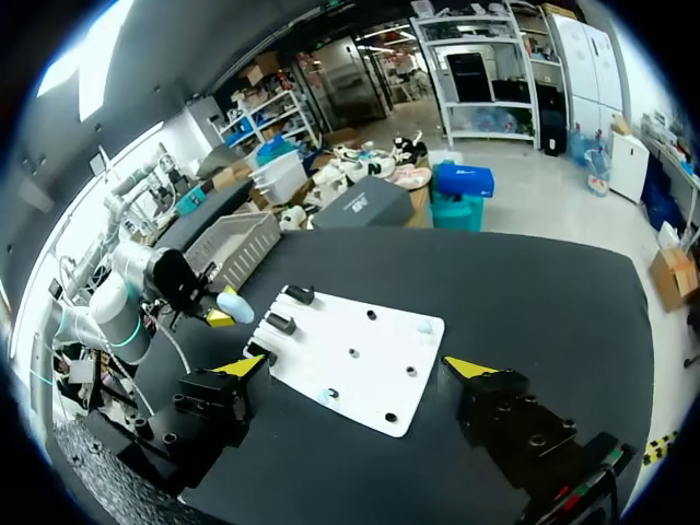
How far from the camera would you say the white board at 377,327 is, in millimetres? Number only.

307

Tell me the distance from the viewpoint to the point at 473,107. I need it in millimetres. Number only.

2023

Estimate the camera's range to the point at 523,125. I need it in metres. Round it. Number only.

1.78

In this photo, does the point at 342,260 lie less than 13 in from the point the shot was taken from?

No

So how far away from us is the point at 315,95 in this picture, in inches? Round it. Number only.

103

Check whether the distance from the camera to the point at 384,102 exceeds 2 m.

Yes

